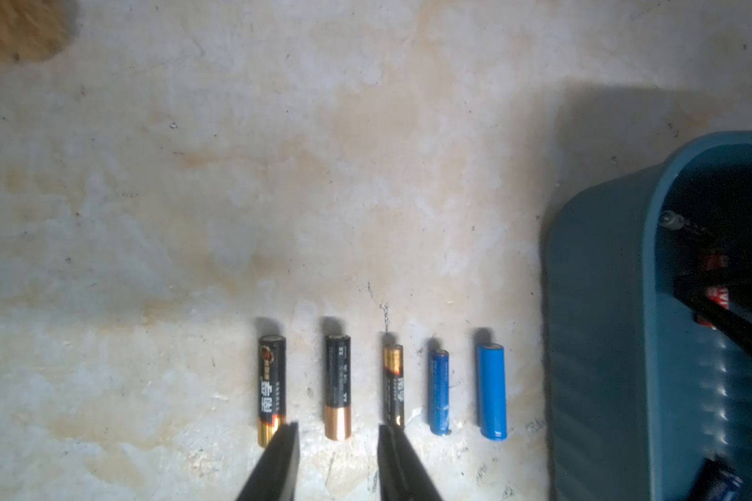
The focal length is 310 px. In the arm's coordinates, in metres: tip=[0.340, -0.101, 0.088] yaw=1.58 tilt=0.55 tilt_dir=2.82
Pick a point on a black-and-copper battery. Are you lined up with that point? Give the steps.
Black-and-copper battery: at (337, 394)
Spot straight below the gripper: (323, 373)
Error right in the picture ≈ 0.007 m
Error up in the picture ≈ -0.009 m
Picture right, in the arm's axes = (cos(yaw), sin(yaw)) = (cos(1.58), sin(1.58)) = (-0.009, 1.000)
Picture up, in the arm's axes = (-sin(yaw), cos(yaw)) = (-1.000, -0.009)
Move = error right · picture right + error up · picture up = 0.007 · (-0.009, 1.000) + (-0.009) · (-1.000, -0.009) = (0.009, 0.007) m
Goal = tip + move = (0.340, -0.101) + (0.009, 0.007) = (0.349, -0.094) m
Length of the move = √(0.009² + 0.007²) = 0.011 m
Lined up (within 0.02 m)? 0.011 < 0.02, so yes
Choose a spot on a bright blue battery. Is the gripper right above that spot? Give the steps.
Bright blue battery: at (490, 354)
Spot straight below the gripper: (323, 373)
Error right in the picture ≈ 0.093 m
Error up in the picture ≈ 0.005 m
Picture right, in the arm's axes = (cos(yaw), sin(yaw)) = (cos(1.58), sin(1.58)) = (-0.009, 1.000)
Picture up, in the arm's axes = (-sin(yaw), cos(yaw)) = (-1.000, -0.009)
Move = error right · picture right + error up · picture up = 0.093 · (-0.009, 1.000) + 0.005 · (-1.000, -0.009) = (-0.006, 0.093) m
Goal = tip + move = (0.340, -0.101) + (-0.006, 0.093) = (0.334, -0.008) m
Length of the move = √((-0.006)² + 0.093²) = 0.093 m
Lined up (within 0.02 m)? 0.093 ≥ 0.02, so no
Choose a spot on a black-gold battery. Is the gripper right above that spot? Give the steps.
Black-gold battery: at (271, 344)
Spot straight below the gripper: (323, 373)
Error right in the picture ≈ -0.025 m
Error up in the picture ≈ 0.015 m
Picture right, in the arm's axes = (cos(yaw), sin(yaw)) = (cos(1.58), sin(1.58)) = (-0.009, 1.000)
Picture up, in the arm's axes = (-sin(yaw), cos(yaw)) = (-1.000, -0.009)
Move = error right · picture right + error up · picture up = -0.025 · (-0.009, 1.000) + 0.015 · (-1.000, -0.009) = (-0.015, -0.025) m
Goal = tip + move = (0.340, -0.101) + (-0.015, -0.025) = (0.325, -0.126) m
Length of the move = √((-0.015)² + (-0.025)²) = 0.029 m
Lined up (within 0.02 m)? 0.029 ≥ 0.02, so no
